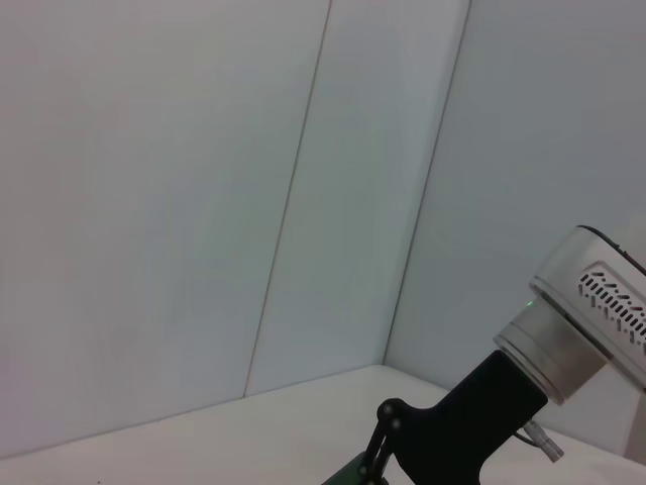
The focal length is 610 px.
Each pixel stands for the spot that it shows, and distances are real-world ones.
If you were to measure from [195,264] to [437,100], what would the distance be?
1.892 feet

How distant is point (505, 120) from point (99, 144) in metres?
0.701

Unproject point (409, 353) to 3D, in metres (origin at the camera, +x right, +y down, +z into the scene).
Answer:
(0.163, 0.189, 1.080)

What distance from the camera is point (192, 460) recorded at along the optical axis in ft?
1.934

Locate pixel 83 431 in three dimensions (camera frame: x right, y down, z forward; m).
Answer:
(-0.216, 0.173, 0.575)

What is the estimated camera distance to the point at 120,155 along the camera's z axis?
534mm

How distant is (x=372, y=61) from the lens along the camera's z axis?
0.841 metres

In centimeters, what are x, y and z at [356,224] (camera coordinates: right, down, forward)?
(6.0, -3.1, 90.8)

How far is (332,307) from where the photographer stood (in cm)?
90.6

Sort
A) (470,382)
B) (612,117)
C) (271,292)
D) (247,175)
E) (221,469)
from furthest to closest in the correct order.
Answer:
(612,117) > (271,292) > (247,175) > (221,469) > (470,382)

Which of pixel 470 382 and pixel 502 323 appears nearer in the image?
pixel 470 382

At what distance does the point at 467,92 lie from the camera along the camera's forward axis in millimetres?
1038

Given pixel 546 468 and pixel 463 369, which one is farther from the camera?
pixel 463 369

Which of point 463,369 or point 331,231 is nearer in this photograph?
point 331,231

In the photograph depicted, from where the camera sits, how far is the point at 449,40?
101.8 cm

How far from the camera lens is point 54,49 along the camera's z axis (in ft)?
1.519

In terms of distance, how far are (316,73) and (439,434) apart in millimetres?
468

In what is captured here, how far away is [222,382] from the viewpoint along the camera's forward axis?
0.731m

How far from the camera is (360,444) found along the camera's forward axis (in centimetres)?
72.3

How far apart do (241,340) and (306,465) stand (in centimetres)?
17.3

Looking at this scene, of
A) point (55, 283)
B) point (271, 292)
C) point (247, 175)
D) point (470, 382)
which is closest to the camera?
point (470, 382)

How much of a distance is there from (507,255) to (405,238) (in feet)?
0.557

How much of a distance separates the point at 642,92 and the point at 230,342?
2.256 feet
